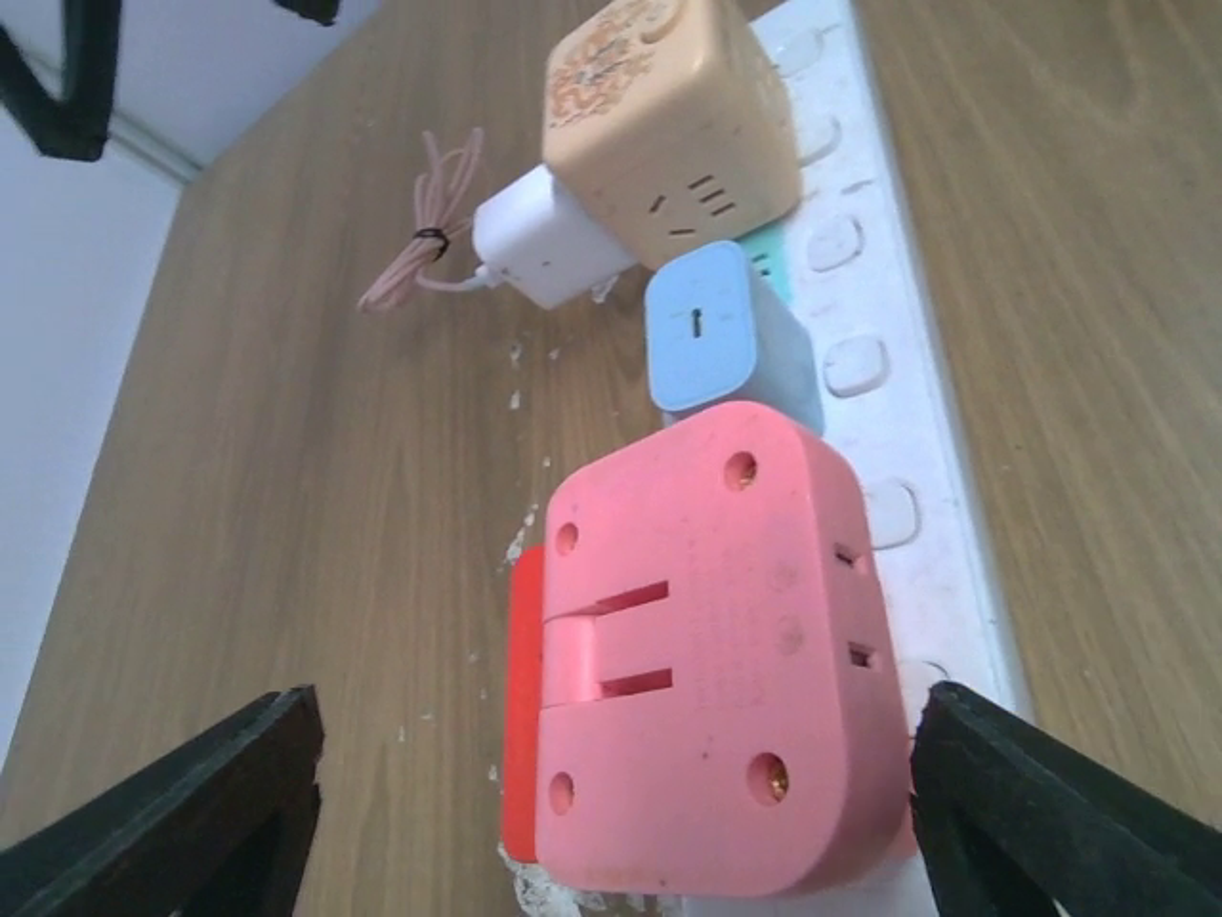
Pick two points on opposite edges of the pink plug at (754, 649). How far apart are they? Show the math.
Actual size ≈ 5.3 cm
Endpoints: (543, 649), (892, 649)
Apparent size = 892 - 543 = 349 px
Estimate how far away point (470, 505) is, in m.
0.309
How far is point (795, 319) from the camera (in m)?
0.198
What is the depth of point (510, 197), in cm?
24.4
